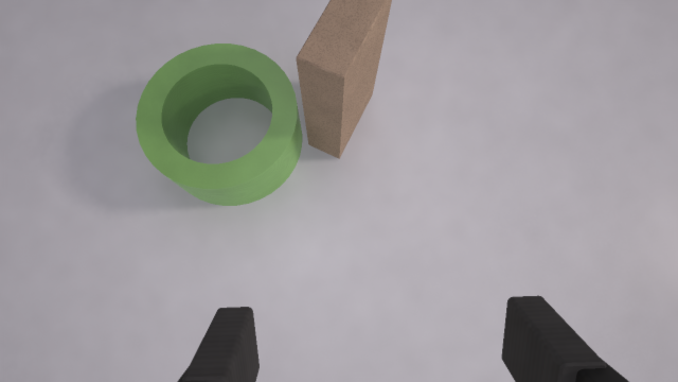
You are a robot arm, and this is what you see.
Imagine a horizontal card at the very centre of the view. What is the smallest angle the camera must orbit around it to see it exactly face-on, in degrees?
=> 16°
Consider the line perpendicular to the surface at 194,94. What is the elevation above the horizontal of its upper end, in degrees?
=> 0°
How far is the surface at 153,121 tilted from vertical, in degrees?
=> 90°
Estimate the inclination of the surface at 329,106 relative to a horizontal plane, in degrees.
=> 90°
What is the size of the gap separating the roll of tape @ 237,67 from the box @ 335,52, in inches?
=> 0.2 inches
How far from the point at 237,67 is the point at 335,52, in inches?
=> 4.2 inches
